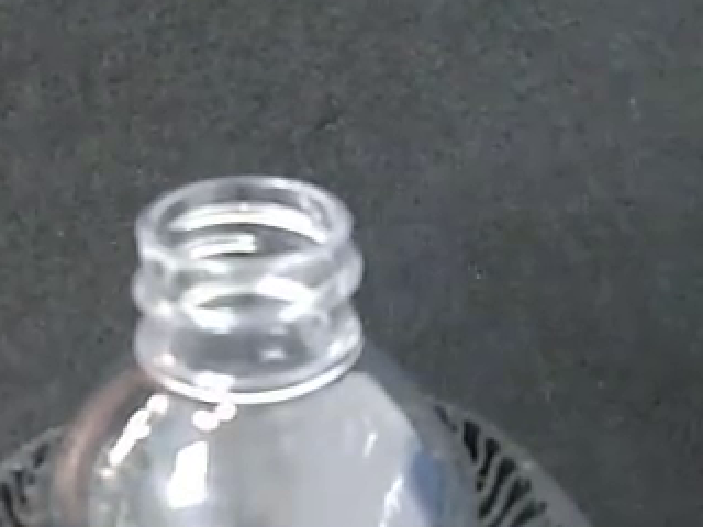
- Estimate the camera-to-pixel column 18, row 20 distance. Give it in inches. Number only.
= 9.0
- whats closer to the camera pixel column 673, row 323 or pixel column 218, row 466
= pixel column 218, row 466
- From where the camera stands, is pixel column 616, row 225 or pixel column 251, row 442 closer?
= pixel column 251, row 442
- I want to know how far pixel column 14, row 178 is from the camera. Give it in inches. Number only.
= 8.4
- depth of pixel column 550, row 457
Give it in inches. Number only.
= 7.9
